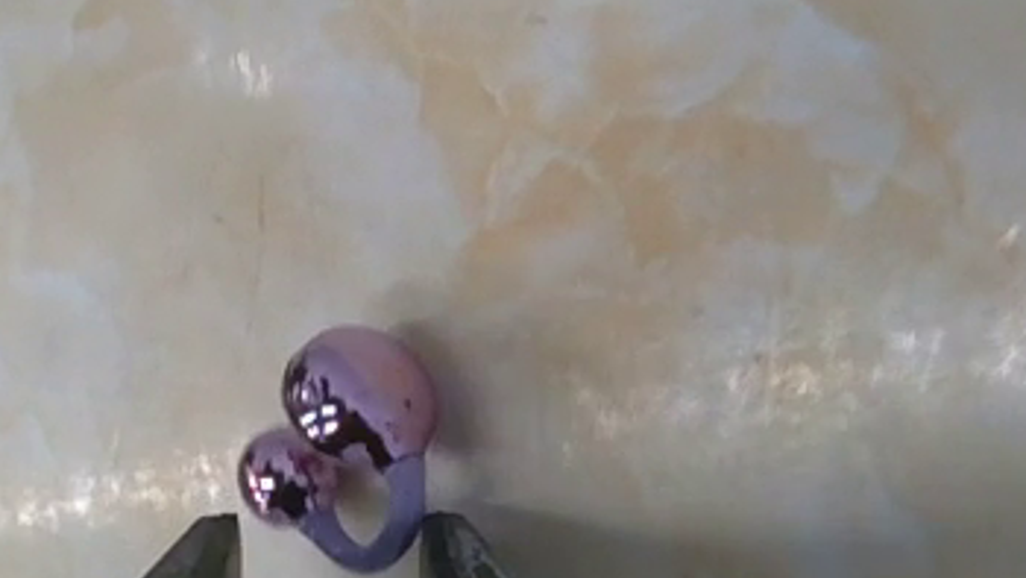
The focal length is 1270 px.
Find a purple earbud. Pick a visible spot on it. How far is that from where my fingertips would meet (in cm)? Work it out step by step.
Where the fingertips would meet: pixel (333, 542), depth ≈ 14.9 cm
Purple earbud: pixel (353, 385), depth ≈ 14.5 cm
Ahead = object depth − fingertip depth = 14.5 − 14.9 = -0.4 cm
Right of the fingertips ≈ 0.2 cm
Down from the fingertips ≈ -1.8 cm
Total distance = √(ahead² + right² + down²) = √((-0.4)² + 0.2² + (-1.8)²) = 1.9 cm
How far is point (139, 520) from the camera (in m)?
0.185
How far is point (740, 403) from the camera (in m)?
0.130
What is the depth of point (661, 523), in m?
0.136
